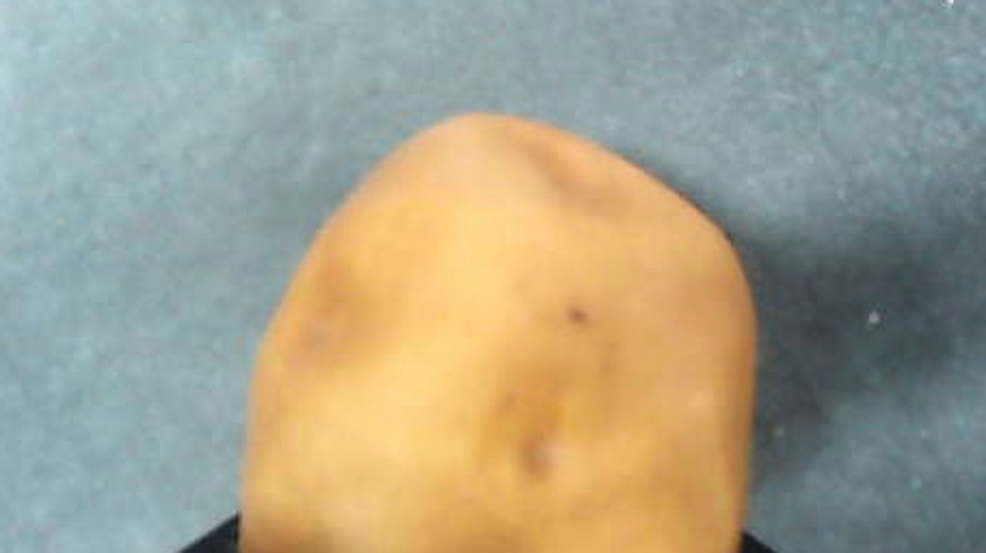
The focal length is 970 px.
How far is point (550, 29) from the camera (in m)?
0.15
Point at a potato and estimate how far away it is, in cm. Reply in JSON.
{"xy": [494, 482], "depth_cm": 9.2}
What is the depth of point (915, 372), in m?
0.14
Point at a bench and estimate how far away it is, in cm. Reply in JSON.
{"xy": [40, 96], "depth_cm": 16.4}
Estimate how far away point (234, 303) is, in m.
0.16
